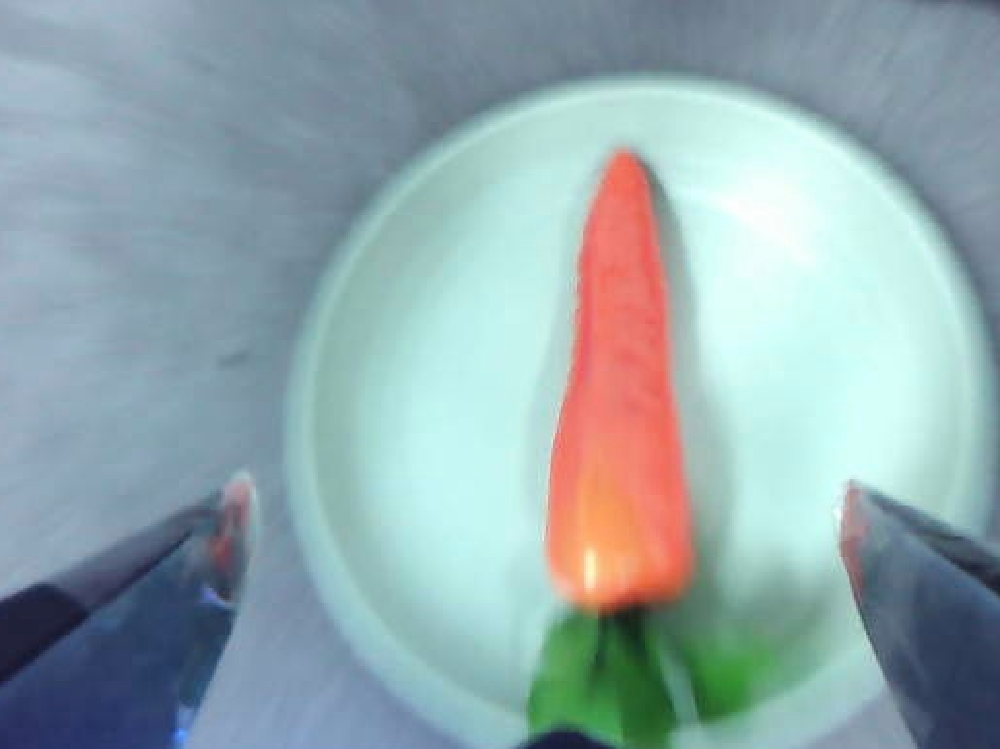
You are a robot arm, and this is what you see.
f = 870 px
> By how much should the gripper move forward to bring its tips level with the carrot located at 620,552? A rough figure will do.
0.08 metres.
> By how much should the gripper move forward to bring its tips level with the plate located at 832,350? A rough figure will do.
0.12 metres.
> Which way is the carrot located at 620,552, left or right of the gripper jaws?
Right.
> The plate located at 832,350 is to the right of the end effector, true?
Yes.
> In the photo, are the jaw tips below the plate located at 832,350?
Yes.
